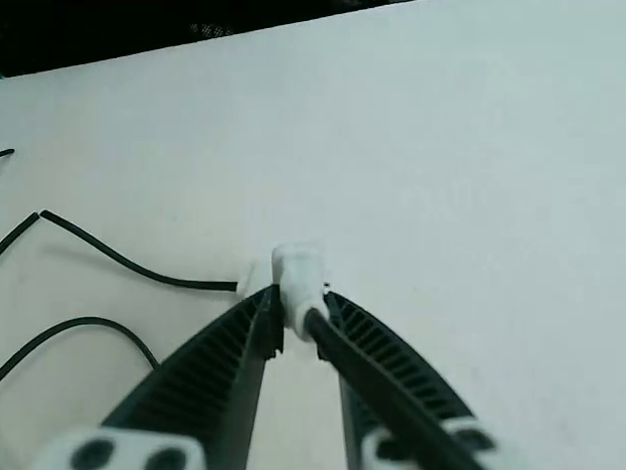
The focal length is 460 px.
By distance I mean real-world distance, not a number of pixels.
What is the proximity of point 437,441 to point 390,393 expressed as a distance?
0.01 metres

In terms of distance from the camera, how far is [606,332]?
8.73 inches

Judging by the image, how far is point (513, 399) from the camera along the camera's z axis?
0.712 feet

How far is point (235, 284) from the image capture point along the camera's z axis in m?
0.25

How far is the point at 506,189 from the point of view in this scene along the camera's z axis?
0.25 metres

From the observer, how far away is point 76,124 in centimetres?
30.2

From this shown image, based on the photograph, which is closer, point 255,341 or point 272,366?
point 255,341

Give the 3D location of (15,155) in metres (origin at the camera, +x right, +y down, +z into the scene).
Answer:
(-0.197, -0.053, 0.300)

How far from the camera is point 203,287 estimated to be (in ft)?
0.84

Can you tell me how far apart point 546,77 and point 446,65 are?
58 mm

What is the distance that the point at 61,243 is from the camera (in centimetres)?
28.0

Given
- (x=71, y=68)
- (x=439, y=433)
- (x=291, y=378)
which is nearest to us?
(x=439, y=433)

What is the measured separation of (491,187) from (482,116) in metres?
0.04

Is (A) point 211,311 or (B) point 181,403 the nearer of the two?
(B) point 181,403

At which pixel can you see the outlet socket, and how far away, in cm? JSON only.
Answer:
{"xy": [295, 262], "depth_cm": 13.8}

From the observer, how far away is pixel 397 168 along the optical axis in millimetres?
263

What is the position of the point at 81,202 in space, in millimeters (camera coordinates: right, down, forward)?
(-145, -20, 284)

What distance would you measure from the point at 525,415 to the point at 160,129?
0.852 feet
